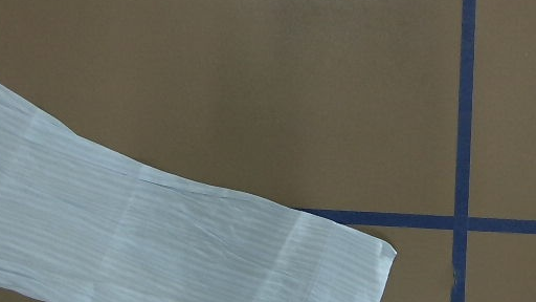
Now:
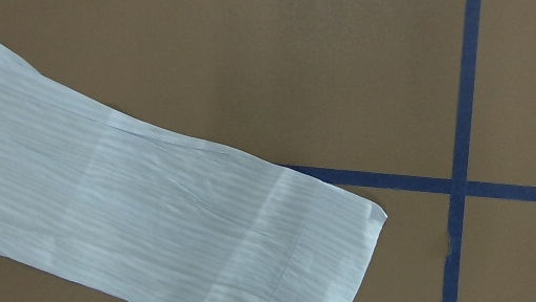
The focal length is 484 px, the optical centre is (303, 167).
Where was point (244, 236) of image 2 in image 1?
[266, 276]
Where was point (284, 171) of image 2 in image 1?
[300, 214]
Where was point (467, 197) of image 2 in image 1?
[469, 232]
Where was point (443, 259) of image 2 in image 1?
[449, 290]
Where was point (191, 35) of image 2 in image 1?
[210, 93]
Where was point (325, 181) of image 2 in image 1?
[338, 223]
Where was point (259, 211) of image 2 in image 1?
[279, 252]
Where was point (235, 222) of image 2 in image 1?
[257, 263]
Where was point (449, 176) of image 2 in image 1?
[451, 213]
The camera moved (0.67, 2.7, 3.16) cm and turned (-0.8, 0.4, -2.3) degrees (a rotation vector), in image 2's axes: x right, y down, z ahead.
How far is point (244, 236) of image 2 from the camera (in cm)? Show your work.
Match in image 1: (266, 276)
Lens distortion: small
Without the rotation = (266, 276) rotated by (0.8, -0.4, 2.3) degrees = (259, 267)
Parallax in y = 267 - 236 = 31 px
Pixels from centre = 267 - 167 = 100 px
Depth = (focal length × move down - pixels from centre × move ahead) / parallax = (484 × 2.7 - 100 × 3.16) / 31 = (1306.8 - 316) / 31 = 990.8 / 31 = 32.0 cm
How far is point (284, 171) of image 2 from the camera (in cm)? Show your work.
Match in image 1: (300, 214)
Lens distortion: small
Without the rotation = (300, 214) rotated by (0.8, -0.4, 2.3) degrees = (295, 207)
Parallax in y = 207 - 171 = 36 px
Pixels from centre = 207 - 167 = 40 px
Depth = (focal length × move down - pixels from centre × move ahead) / parallax = (484 × 2.7 - 40 × 3.16) / 36 = (1306.8 - 126.4) / 36 = 1180.4 / 36 = 32.8 cm
